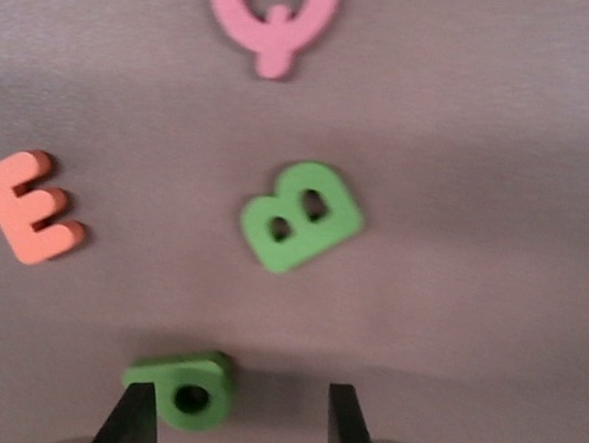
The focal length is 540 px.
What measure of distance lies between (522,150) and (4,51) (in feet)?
0.500

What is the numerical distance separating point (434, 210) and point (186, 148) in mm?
75

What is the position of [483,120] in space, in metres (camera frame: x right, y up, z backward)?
(0.053, 0.028, -0.153)

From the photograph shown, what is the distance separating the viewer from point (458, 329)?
0.545 feet

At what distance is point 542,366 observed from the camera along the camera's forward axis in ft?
0.548

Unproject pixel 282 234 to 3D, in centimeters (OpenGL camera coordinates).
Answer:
(-0.4, -0.4, -16.1)

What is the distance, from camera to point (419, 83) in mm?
151

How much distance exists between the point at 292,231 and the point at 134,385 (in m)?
0.064

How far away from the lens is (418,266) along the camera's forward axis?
0.163 meters

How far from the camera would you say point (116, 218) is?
0.541ft

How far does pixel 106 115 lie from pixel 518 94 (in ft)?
0.385

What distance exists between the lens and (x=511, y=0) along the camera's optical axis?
0.146 m

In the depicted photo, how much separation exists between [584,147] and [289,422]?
0.121 metres

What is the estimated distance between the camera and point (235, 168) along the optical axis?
0.523 feet

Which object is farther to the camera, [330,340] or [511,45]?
[330,340]

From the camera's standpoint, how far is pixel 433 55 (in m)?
0.150

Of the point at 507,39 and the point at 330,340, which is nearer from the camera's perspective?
the point at 507,39

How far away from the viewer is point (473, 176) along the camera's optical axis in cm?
15.6

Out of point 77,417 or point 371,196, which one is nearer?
point 371,196

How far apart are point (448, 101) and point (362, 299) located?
63mm

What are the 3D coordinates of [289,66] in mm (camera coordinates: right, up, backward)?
(-1, 42, -149)
